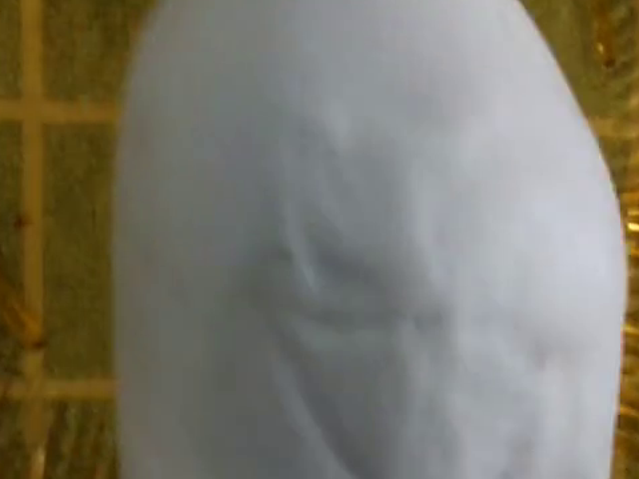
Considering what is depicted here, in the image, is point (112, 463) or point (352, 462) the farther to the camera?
point (112, 463)

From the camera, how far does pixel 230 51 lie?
0.116 m

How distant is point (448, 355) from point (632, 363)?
9.8 centimetres

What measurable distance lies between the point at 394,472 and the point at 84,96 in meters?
0.084

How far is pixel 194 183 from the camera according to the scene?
0.113m

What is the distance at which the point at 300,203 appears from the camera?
10.9cm

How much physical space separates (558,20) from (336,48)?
3.30 inches

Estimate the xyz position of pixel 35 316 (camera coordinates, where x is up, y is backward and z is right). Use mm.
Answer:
(-11, -172, -41)

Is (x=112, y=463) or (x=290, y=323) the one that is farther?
(x=112, y=463)

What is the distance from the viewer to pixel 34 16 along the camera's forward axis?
0.552 ft

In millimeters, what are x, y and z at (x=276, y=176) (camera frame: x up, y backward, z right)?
(6, -110, -4)

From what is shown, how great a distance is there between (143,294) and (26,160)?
0.060 m

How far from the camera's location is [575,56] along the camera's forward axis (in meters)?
0.191

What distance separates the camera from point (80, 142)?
0.171 meters

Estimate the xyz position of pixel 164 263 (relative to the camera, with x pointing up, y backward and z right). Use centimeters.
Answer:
(-0.2, -11.4, -1.5)

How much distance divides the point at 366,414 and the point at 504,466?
0.014 meters

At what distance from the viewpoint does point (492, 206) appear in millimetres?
112

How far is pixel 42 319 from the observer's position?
0.172 m

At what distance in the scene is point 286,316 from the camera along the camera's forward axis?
11.0 cm

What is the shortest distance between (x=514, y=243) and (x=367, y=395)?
0.065 feet

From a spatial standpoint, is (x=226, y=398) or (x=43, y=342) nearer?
(x=226, y=398)
